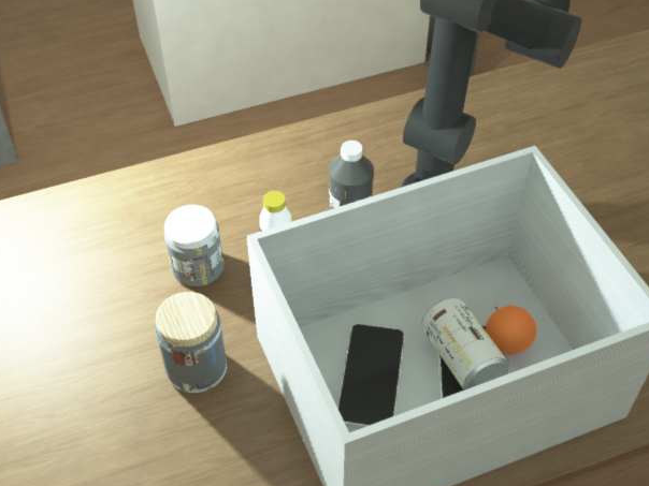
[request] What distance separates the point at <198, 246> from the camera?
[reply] About 1.28 m from the camera.
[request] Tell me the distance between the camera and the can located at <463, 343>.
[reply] Roughly 1.19 m.
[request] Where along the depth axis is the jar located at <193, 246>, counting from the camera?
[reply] Depth: 1.28 m.
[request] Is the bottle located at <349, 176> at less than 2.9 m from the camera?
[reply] Yes
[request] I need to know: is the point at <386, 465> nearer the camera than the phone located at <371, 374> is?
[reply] Yes
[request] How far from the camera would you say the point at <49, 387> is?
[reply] 1.24 m from the camera.
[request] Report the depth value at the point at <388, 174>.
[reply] It's roughly 1.49 m from the lens.
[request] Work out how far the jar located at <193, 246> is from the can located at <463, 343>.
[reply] It comes to 0.39 m.
